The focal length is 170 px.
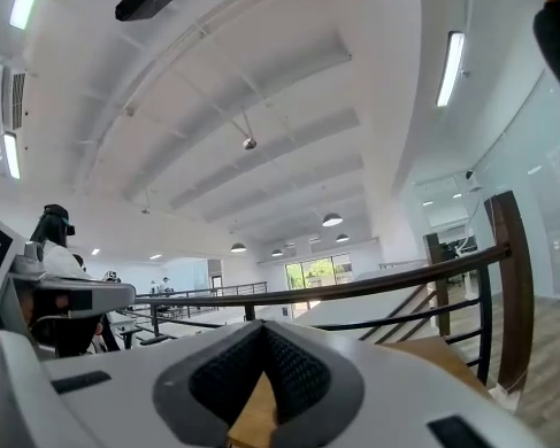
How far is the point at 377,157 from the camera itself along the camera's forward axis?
3037mm

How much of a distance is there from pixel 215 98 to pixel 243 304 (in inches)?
120.72

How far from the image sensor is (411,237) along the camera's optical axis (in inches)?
115.64

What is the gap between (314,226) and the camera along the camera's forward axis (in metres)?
6.996

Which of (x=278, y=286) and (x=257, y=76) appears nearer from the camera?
(x=257, y=76)

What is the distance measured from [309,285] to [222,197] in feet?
14.360

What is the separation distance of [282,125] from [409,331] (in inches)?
161.02

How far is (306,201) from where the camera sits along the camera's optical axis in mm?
6181

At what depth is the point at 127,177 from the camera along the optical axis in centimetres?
346.8

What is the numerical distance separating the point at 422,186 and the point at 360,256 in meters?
3.606

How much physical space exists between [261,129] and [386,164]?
242.3 centimetres

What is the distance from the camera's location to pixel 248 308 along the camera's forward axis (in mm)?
1112

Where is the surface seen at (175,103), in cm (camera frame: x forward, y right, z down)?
(235.7, -171.5, -209.0)

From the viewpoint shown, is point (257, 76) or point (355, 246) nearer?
point (257, 76)

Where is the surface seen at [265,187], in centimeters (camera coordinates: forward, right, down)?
(532.7, -45.3, -112.4)

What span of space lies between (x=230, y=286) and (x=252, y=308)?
16.965 feet

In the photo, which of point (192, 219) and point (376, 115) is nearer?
point (376, 115)

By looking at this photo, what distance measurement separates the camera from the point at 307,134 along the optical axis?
12.055 feet

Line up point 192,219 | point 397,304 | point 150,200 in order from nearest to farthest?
point 397,304
point 150,200
point 192,219

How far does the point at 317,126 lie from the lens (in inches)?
138.55

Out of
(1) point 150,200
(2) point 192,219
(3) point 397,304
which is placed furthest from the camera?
(2) point 192,219

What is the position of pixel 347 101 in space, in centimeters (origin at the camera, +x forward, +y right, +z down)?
(296.9, 134.4, -238.3)

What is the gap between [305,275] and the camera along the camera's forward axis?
6318mm
